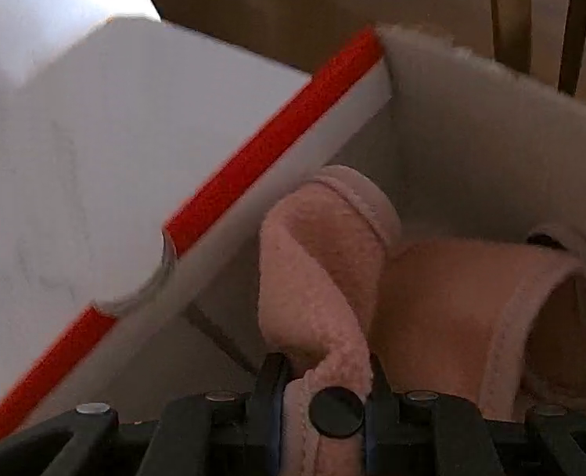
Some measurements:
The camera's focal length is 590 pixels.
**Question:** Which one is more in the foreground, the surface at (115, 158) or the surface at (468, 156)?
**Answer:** the surface at (468, 156)

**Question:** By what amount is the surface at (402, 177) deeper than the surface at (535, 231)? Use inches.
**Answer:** 1.8 inches

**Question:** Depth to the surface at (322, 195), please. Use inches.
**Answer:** 6.3 inches

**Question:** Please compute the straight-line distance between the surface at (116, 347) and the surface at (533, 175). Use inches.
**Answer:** 5.4 inches

